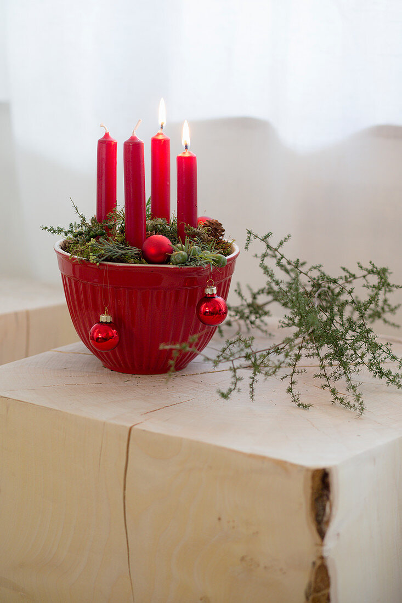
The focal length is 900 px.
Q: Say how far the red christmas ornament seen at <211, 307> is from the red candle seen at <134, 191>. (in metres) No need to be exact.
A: 0.15 m
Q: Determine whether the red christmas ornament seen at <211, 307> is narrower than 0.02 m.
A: no
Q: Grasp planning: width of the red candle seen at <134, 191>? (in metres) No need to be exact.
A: 0.02 m
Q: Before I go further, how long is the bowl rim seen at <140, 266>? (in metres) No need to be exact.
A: 0.21 m
